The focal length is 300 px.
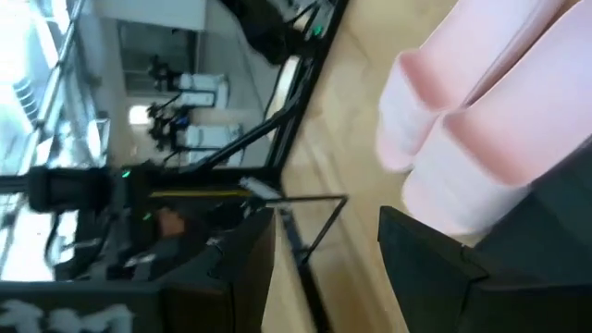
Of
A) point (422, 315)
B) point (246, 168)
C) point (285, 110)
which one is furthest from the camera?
point (246, 168)

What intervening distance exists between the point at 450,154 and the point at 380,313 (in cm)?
30.4

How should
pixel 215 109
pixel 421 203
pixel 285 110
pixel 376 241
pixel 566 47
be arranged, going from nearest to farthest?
1. pixel 566 47
2. pixel 421 203
3. pixel 376 241
4. pixel 285 110
5. pixel 215 109

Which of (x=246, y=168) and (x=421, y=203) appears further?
(x=246, y=168)

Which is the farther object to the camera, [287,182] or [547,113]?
[287,182]

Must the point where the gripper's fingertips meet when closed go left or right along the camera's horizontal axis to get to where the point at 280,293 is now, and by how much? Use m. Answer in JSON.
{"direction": "left", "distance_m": 0.036}

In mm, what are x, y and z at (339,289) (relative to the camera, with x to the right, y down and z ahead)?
(79, 230, 571)

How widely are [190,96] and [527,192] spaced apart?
4.743m

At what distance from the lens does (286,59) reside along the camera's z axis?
0.570m

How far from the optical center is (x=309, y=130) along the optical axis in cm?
66.6

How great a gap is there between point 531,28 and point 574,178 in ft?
0.408

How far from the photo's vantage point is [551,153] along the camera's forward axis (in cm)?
22.2

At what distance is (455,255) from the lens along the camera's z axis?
0.067m

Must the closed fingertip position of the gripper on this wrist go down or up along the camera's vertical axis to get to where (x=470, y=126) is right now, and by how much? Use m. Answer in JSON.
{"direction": "up", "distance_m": 0.058}

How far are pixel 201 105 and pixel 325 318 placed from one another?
4358 mm

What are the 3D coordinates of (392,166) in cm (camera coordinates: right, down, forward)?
(12.2, -0.3, 38.4)

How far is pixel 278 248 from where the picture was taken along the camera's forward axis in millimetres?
439

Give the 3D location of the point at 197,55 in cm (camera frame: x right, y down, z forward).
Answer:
(-161.9, -183.4, 478.3)

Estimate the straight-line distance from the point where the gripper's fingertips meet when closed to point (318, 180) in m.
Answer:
0.526

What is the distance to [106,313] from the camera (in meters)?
0.036

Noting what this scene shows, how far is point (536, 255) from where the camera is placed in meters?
0.236

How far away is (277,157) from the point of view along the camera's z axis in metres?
0.815

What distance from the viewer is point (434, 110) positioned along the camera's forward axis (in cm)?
29.0

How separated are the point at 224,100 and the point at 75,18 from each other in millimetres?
2268

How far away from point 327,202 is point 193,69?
4.859m

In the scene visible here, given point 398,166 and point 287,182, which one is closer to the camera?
point 398,166

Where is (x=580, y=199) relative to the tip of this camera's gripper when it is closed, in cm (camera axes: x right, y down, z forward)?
(17.2, 0.1, 8.0)
